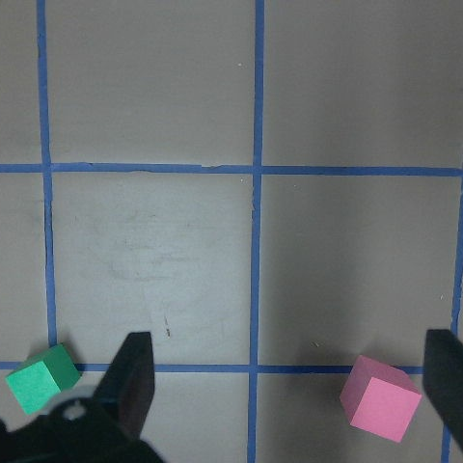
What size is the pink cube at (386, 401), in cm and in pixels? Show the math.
True span: about 8.0 cm
Edges: (345, 385), (414, 413)
Span in pixels = sqrt((414 - 345)^2 + (413 - 385)^2) = 74 px
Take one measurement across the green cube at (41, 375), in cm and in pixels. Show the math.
True span: about 5.0 cm
Edges: (30, 358), (54, 395)
Span in pixels = sqrt((54 - 30)^2 + (395 - 358)^2) = 44 px
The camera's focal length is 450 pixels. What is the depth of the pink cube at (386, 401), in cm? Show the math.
Depth = focal length * true span / span in pixels = 450 * 8.0 / 74 = 48.6 cm
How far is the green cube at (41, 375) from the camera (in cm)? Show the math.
Depth = focal length * true span / span in pixels = 450 * 5.0 / 44 = 51.1 cm
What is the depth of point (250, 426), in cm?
54.7
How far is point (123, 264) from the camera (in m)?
0.521
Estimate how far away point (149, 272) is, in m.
0.523
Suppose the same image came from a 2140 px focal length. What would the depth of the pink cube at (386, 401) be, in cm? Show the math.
Depth = focal length * true span / span in pixels = 2140 * 8.0 / 74 = 231.4 cm
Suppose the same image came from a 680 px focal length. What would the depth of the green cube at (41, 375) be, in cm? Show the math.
Depth = focal length * true span / span in pixels = 680 * 5.0 / 44 = 77.3 cm
